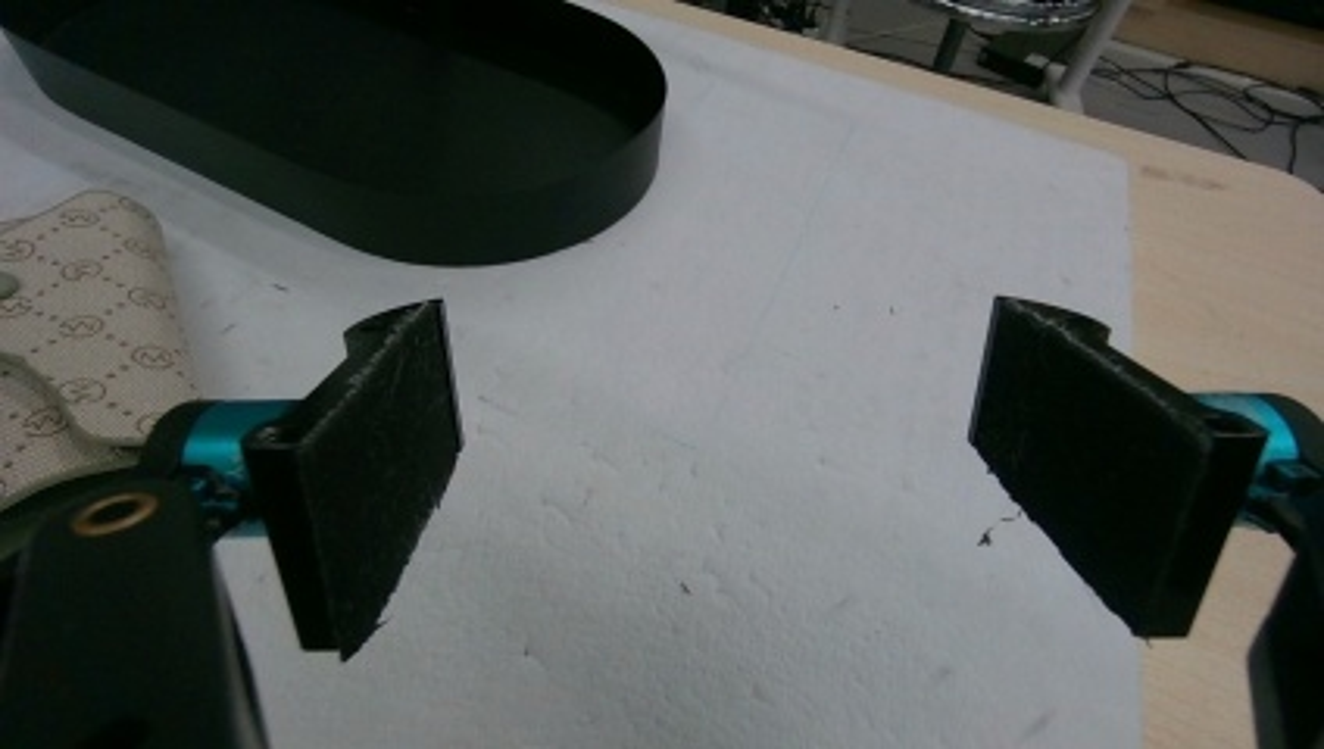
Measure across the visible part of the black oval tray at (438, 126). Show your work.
Physical size ≈ 21.1 cm
Edges: (117, 132), (660, 132)
Apparent size = 660 - 117 = 543 px
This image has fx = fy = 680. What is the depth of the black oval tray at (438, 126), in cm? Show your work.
Depth = focal length * physical size / apparent size = 680 * 21.1 / 543 = 26.4 cm
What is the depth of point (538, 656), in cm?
15.4
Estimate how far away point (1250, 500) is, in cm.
7.4
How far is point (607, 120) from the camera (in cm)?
30.3
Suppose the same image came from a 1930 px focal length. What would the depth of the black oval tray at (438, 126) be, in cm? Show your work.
Depth = focal length * physical size / apparent size = 1930 * 21.1 / 543 = 75.0 cm
